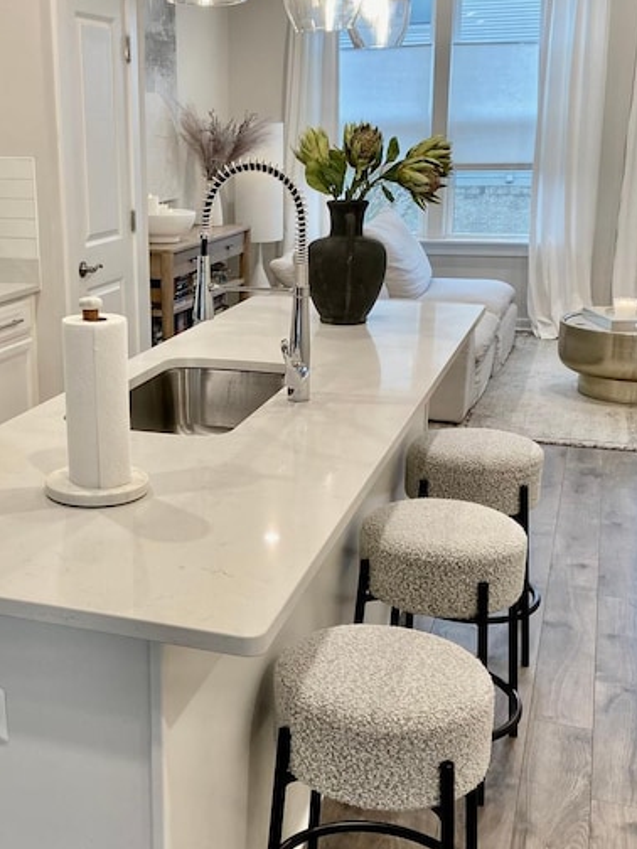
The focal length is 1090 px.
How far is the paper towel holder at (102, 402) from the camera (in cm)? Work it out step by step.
Edges: (97, 297), (95, 508)
Physical size ≈ 35.6 cm
Apparent size = √((97 - 95)² + (508 - 297)²) = 211 px
Distance from the camera = focal length · physical size / apparent size = 1090 · 35.6 / 211 = 183.9 cm
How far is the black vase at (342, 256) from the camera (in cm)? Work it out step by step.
Edges: (347, 200), (347, 326)
Physical size ≈ 38.1 cm
Apparent size = 326 - 200 = 126 px
Distance from the camera = focal length · physical size / apparent size = 1090 · 38.1 / 126 = 329.6 cm
